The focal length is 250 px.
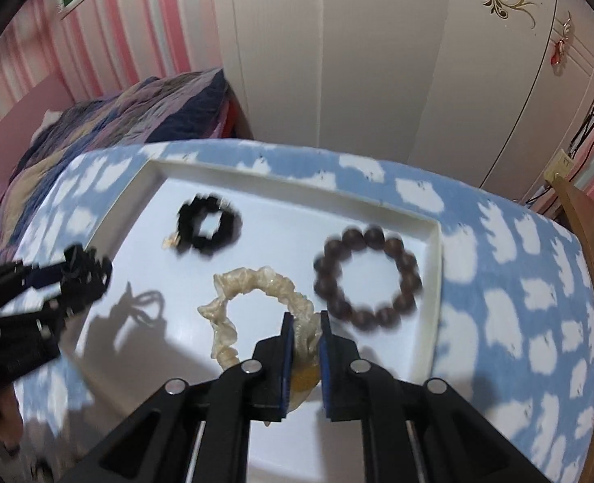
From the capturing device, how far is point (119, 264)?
21.8cm

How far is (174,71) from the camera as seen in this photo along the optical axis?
4.377 feet

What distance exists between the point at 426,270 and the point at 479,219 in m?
0.12

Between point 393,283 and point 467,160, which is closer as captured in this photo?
point 393,283

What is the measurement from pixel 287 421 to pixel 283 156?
274 mm

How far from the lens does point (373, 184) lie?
0.879 feet

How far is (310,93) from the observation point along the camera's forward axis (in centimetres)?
84.7

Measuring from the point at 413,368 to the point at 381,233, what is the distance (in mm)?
117

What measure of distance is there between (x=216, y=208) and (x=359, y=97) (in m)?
0.83

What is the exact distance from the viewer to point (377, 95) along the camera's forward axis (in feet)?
2.57

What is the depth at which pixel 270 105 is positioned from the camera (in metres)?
0.92

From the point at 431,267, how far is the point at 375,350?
86 millimetres

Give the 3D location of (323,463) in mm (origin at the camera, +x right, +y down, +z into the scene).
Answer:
(18, 160, 128)

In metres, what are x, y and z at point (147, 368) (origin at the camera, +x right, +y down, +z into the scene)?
(-0.128, 0.106, 0.164)

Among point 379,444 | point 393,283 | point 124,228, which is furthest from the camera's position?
point 124,228

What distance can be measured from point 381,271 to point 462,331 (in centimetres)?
9.6

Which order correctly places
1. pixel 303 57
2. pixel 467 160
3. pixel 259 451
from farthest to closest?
pixel 467 160, pixel 303 57, pixel 259 451

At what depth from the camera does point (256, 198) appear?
25.5cm

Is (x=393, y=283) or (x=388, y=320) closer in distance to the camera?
(x=388, y=320)

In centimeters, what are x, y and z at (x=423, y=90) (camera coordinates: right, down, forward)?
(45.3, -55.9, 70.8)

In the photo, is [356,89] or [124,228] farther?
[356,89]

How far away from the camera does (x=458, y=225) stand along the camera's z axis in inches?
9.37

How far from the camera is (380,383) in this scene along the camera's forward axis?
63 millimetres
